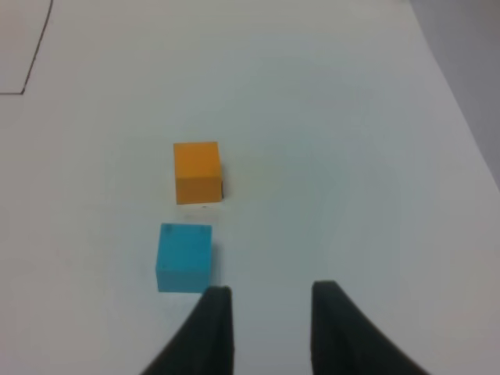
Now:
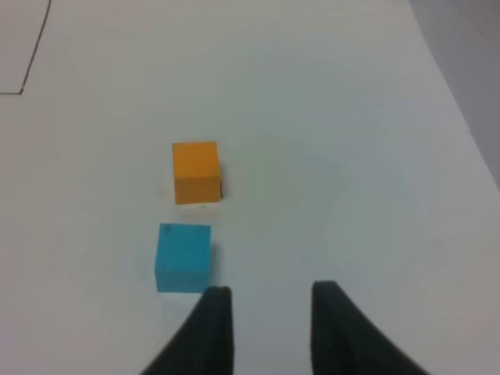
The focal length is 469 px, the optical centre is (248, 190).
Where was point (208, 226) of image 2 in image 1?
[210, 227]
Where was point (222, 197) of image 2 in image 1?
[223, 197]
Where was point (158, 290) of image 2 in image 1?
[159, 290]
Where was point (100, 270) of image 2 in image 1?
[101, 270]
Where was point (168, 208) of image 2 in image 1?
[169, 208]
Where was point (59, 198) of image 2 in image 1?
[60, 198]
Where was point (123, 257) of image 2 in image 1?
[124, 257]
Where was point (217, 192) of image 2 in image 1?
[218, 192]
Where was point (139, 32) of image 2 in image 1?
[140, 32]
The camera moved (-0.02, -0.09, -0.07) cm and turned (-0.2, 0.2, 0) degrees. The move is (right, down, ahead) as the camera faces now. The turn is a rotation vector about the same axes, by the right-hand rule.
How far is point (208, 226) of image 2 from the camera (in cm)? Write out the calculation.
In image 1: (210, 227)
Lens distortion: small
Without the rotation = (210, 227) rotated by (0.2, -0.2, 0) degrees = (208, 225)
Disparity in y = 225 - 226 = -1 px, too small to triangulate
Estimated depth: about 37.5 cm
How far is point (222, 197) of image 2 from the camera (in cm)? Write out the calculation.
In image 1: (223, 197)
Lens distortion: small
Without the rotation = (223, 197) rotated by (0.2, -0.2, 0) degrees = (221, 195)
Disparity in y = 195 - 197 = -2 px, too small to triangulate
Estimated depth: about 43.8 cm
